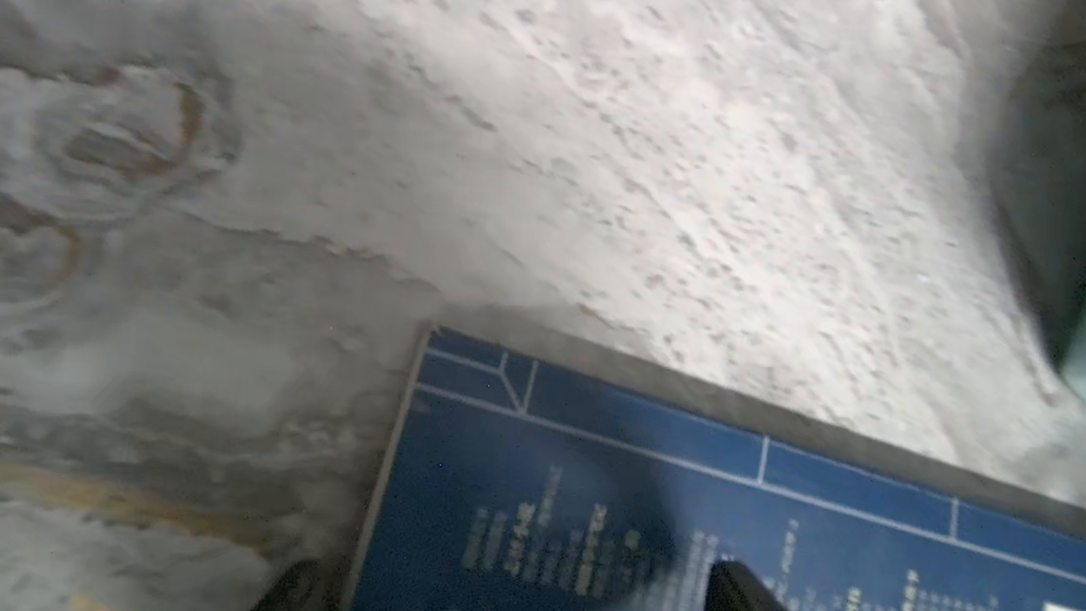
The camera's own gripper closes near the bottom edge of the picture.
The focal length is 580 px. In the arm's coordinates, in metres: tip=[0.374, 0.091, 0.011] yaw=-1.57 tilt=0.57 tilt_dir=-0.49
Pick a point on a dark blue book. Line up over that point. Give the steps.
Dark blue book: pixel (603, 457)
Where the gripper would land: (529, 604)
Gap right in the picture ~ 0.013 m
Gap up in the picture ~ 0.021 m
Picture right, in the arm's axes = (cos(yaw), sin(yaw)) = (cos(-1.57), sin(-1.57)) = (0.001, -1.000)
Picture up, in the arm's axes = (-sin(yaw), cos(yaw)) = (1.000, 0.001)
Move = gap right * picture right + gap up * picture up = 0.013 * (0.001, -1.000) + 0.021 * (1.000, 0.001) = (0.021, -0.013) m
Target = tip + move = (0.374, 0.091) + (0.021, -0.013) = (0.395, 0.078) m
Distance to move = sqrt(0.021**2 + (-0.013)**2) = 0.025 m
Lined up before moving (within 0.02 m)? 0.025 >= 0.02, so no
